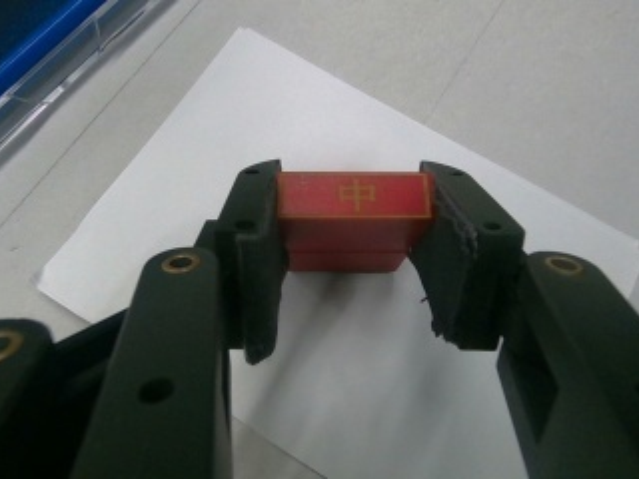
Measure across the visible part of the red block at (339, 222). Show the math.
True size ≈ 2.8 cm
Edges: (282, 222), (428, 222)
Apparent size = 428 − 282 = 146 px
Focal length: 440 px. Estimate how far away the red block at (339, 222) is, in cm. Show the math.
Depth = focal length × true size / apparent size = 440 × 2.8 / 146 = 8.4 cm
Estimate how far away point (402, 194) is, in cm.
8.2
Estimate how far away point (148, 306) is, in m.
0.063
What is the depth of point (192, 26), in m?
0.150
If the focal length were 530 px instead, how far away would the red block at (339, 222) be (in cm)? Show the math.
Depth = focal length × true size / apparent size = 530 × 2.8 / 146 = 10.2 cm
